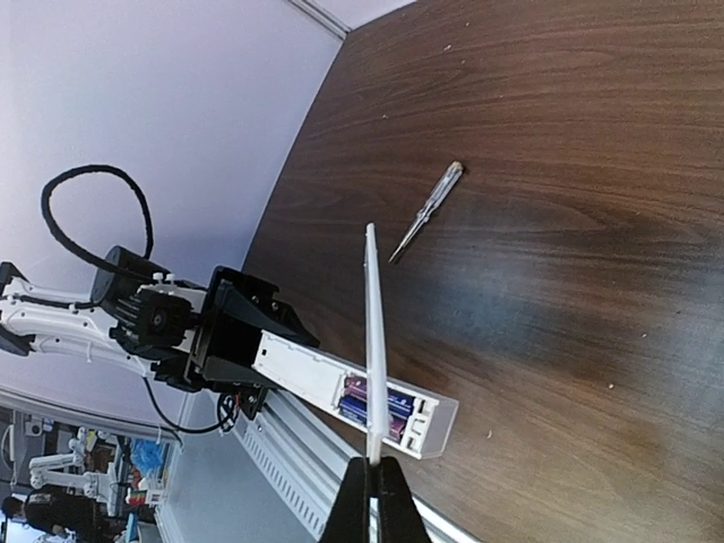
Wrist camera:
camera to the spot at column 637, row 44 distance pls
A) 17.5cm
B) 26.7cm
B
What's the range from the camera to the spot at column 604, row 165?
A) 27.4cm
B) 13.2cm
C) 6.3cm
A
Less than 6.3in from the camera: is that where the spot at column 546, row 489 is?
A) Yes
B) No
B
